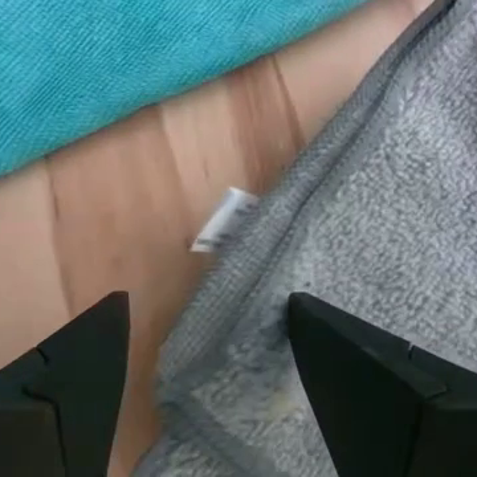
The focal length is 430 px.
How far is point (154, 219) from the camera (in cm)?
13.3
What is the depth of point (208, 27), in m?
0.141
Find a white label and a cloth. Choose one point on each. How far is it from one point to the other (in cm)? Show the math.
White label: at (239, 203), depth ≈ 13.5 cm
Cloth: at (429, 219), depth ≈ 12.2 cm
Offset in the image plane ≈ 5.3 cm
Depth offset = 13.5 - 12.2 = 1.3 cm
Straight-line distance = √(offset in the image plane² + depth offset²) = √(5.3² + 1.3²) = 5.5 cm
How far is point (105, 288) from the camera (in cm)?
12.8
